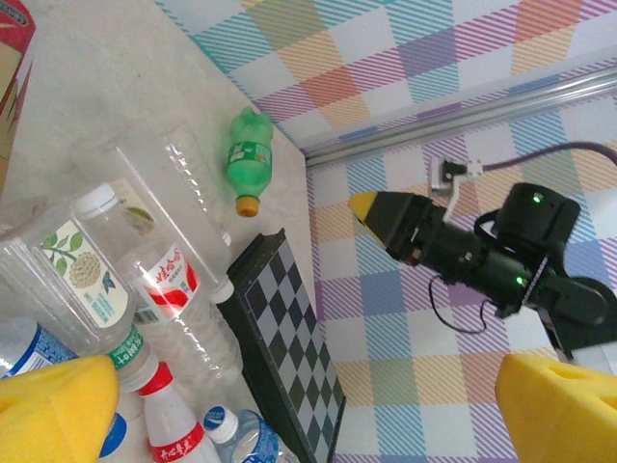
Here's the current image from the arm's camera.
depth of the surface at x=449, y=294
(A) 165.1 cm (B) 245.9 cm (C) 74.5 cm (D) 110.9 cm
C
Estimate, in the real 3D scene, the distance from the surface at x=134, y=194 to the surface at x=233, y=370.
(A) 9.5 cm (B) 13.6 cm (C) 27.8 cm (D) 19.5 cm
D
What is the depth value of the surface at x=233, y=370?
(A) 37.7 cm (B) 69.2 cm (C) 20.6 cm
A
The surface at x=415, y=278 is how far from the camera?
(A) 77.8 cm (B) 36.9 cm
A
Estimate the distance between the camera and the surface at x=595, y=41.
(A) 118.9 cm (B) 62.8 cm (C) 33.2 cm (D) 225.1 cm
B
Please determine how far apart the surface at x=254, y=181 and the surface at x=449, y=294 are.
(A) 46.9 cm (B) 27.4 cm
A
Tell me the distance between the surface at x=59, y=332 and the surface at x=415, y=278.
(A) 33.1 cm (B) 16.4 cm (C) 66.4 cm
C
